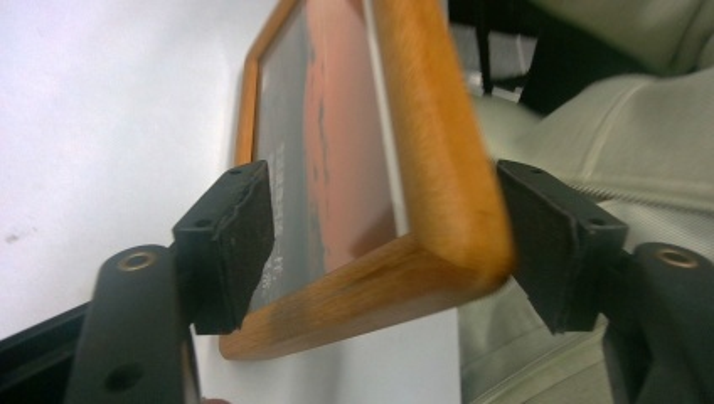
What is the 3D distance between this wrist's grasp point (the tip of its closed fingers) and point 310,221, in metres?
0.022

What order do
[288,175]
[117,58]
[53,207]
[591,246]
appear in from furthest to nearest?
[117,58] → [53,207] → [288,175] → [591,246]

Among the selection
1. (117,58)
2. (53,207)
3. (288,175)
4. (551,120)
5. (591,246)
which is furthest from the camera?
(551,120)

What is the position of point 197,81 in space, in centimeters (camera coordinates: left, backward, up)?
(9.6, -22.0, 7.3)

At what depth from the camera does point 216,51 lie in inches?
9.31

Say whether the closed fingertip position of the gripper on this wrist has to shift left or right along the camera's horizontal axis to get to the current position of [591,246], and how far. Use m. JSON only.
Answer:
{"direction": "right", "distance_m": 0.040}

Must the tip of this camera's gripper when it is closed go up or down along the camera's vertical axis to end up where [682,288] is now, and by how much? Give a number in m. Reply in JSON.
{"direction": "down", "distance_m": 0.019}

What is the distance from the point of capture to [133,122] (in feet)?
0.642

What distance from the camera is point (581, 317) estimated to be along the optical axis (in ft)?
0.241

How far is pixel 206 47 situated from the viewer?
236 mm

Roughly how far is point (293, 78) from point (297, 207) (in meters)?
0.074

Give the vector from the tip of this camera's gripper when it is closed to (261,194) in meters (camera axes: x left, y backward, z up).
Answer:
(0.029, 0.014, -0.003)

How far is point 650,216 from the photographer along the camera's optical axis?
0.174 m

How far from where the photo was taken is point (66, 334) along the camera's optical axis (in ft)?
0.204

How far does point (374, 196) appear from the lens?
0.285 ft

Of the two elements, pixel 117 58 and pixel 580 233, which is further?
pixel 117 58

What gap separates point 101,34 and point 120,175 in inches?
4.17

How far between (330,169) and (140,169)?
0.126 m

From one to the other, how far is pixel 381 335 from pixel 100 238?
0.135 m

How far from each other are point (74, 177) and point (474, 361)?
0.227 meters

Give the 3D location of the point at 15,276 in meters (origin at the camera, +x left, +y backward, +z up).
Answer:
(0.139, -0.147, -0.030)

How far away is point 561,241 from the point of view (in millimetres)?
73

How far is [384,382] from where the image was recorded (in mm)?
161

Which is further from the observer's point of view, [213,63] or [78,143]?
[213,63]

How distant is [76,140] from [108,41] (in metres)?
0.077

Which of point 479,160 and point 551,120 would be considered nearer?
point 479,160

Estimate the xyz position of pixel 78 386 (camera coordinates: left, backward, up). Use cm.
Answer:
(3.6, -4.7, -2.4)
